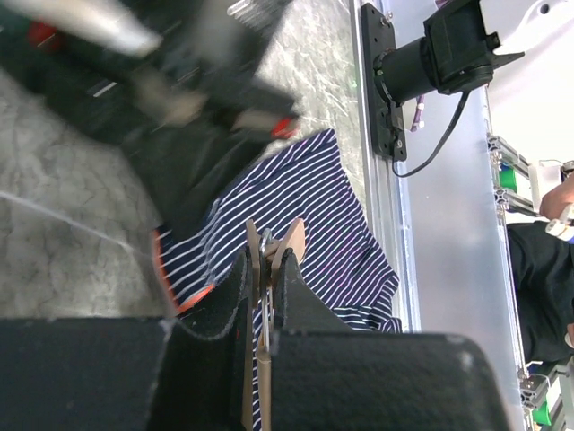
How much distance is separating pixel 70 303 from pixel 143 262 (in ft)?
0.14

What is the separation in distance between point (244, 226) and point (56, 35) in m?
0.18

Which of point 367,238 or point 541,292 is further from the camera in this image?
point 541,292

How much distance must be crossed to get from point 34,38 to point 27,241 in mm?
117

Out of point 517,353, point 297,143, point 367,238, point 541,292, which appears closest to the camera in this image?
point 297,143

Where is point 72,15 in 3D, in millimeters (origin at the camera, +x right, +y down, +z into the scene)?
(-52, -49, 85)

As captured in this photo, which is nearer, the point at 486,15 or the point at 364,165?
the point at 486,15

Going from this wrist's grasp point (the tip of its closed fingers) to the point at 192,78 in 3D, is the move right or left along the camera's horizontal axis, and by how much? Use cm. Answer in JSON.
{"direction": "left", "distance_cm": 1.8}

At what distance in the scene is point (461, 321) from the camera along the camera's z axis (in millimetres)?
540

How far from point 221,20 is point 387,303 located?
32.6cm

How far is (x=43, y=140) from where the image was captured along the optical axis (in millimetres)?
184

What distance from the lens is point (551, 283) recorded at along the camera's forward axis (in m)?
0.90

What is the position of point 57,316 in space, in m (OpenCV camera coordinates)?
(-0.117, 0.051, 0.179)

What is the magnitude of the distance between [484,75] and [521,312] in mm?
759

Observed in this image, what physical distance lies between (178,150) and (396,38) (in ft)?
1.58

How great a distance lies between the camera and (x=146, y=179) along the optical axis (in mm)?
153

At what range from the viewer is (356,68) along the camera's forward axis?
0.42 metres

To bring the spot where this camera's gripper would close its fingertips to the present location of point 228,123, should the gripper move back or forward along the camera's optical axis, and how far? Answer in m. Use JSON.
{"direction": "back", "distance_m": 0.020}

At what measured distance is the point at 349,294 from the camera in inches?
13.23

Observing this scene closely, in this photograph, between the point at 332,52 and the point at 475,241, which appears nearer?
the point at 332,52

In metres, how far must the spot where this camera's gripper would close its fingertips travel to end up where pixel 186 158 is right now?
0.06

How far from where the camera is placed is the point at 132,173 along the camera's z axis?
21.4cm

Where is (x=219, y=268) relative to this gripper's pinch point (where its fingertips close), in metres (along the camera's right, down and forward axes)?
(-0.040, 0.018, 0.096)

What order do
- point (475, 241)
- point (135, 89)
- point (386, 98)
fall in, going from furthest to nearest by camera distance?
point (475, 241) → point (386, 98) → point (135, 89)

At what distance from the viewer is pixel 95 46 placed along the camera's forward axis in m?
0.09

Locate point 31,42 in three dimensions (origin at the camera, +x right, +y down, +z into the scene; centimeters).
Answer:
(-6.9, -4.7, 9.4)

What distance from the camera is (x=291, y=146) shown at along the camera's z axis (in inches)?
12.26
